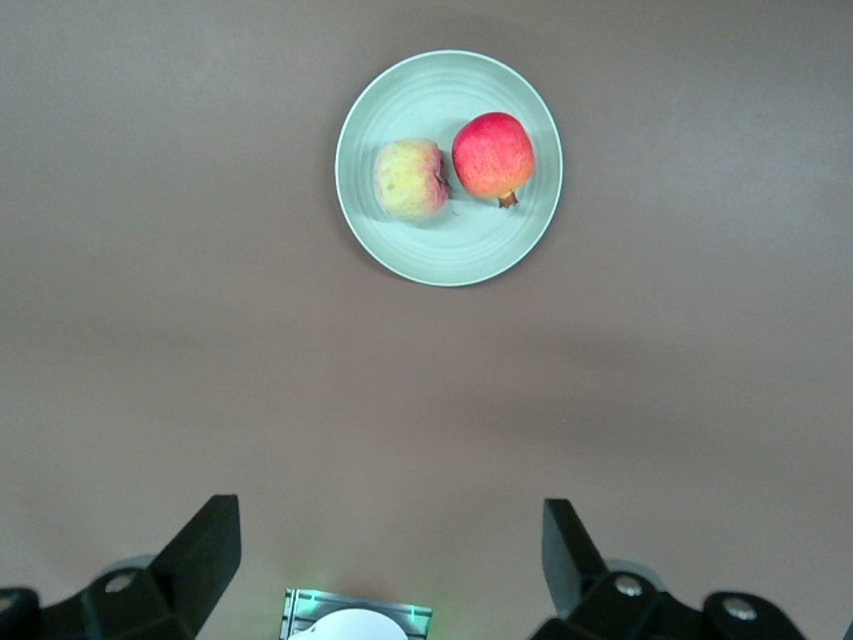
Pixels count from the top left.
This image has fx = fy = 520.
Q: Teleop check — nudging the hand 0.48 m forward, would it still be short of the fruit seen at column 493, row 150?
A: no
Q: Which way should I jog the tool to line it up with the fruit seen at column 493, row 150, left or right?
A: right
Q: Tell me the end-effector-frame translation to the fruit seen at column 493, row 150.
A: right: 0.071 m; up: 0.177 m; forward: 0.317 m
